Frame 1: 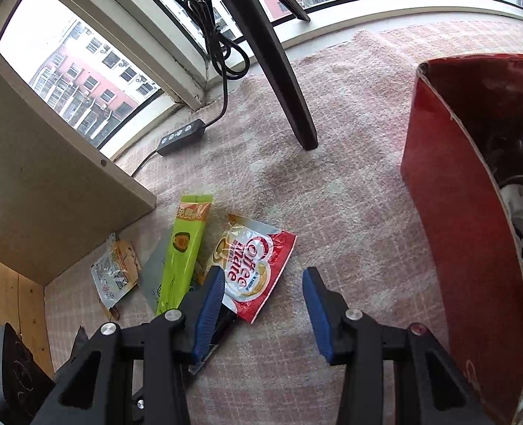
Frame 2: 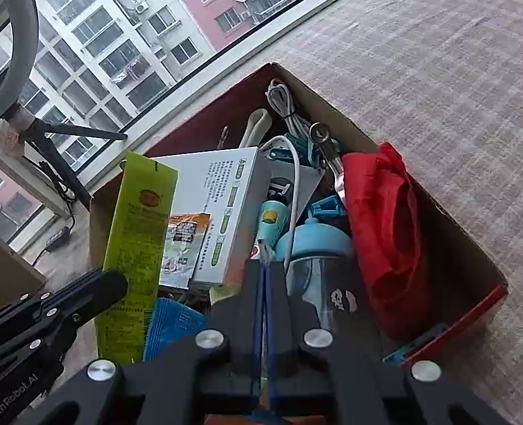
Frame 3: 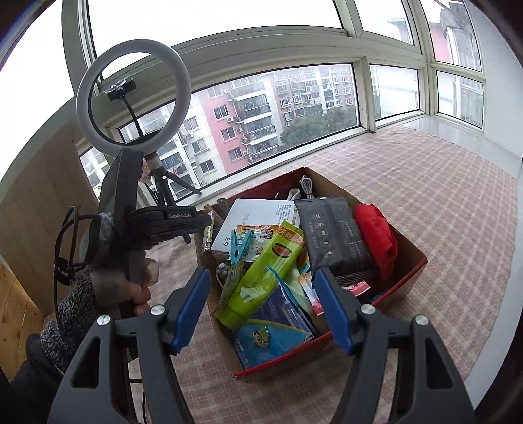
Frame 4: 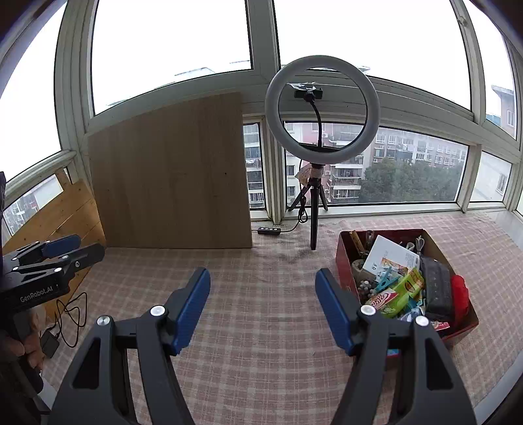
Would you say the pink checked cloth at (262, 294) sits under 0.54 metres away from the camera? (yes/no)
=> yes
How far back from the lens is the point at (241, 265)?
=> 0.490 metres
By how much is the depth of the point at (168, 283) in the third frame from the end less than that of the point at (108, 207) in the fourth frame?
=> 0.292 metres
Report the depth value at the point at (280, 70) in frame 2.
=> 0.325 metres
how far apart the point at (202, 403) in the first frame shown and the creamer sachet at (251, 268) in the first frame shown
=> 0.130 metres
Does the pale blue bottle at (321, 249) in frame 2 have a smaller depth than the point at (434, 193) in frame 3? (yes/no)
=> yes
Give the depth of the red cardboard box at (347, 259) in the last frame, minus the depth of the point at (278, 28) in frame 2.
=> -0.170 metres
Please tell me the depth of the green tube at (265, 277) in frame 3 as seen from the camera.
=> 0.232 metres
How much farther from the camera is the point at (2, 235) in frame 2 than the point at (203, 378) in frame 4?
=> 0.317 metres
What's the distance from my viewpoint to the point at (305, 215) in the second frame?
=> 0.286 metres
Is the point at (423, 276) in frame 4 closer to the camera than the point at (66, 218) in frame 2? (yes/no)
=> yes
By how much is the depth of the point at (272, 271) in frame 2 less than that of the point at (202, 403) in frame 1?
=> 0.021 metres
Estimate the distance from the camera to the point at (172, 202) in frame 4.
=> 0.512 metres
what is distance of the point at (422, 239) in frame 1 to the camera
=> 0.113 metres
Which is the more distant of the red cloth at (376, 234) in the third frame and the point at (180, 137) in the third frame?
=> the point at (180, 137) in the third frame
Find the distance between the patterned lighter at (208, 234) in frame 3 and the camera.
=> 0.294 metres
